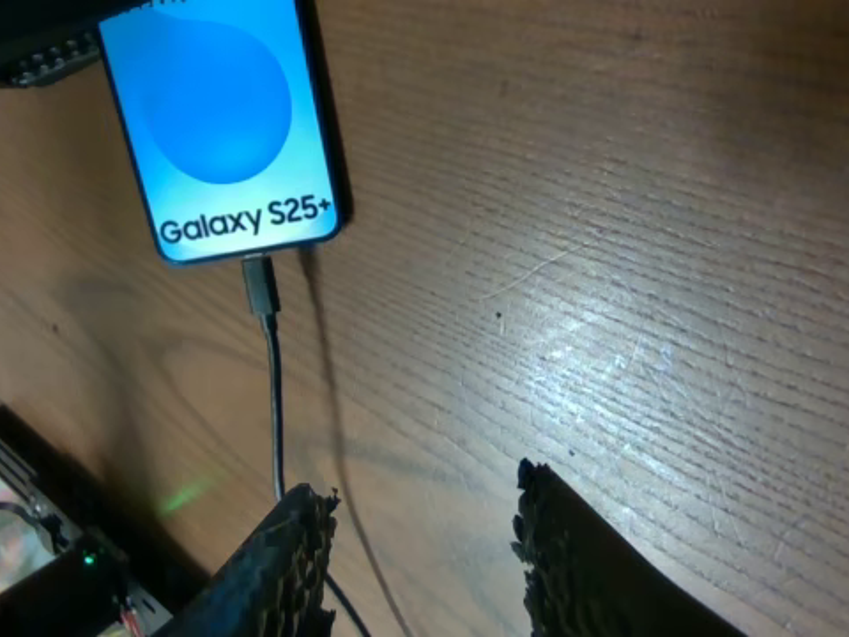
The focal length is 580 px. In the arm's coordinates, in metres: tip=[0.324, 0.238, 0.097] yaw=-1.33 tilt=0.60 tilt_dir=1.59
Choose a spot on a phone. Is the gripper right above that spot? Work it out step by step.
Phone: at (214, 61)
Where the gripper would land: (593, 343)
Gap right in the image ~ -0.132 m
Gap up in the image ~ 0.087 m
Image right, in the arm's axes = (cos(yaw), sin(yaw)) = (cos(-1.33), sin(-1.33)) = (0.238, -0.971)
Image up, in the arm's axes = (-sin(yaw), cos(yaw)) = (0.971, 0.238)
Move = gap right * image right + gap up * image up = -0.132 * (0.238, -0.971) + 0.087 * (0.971, 0.238) = (0.053, 0.149) m
New position = tip + move = (0.324, 0.238) + (0.053, 0.149) = (0.377, 0.387) m
Length of the move = sqrt(0.053**2 + 0.149**2) = 0.158 m
Lined up (within 0.02 m)? 0.158 >= 0.02, so no
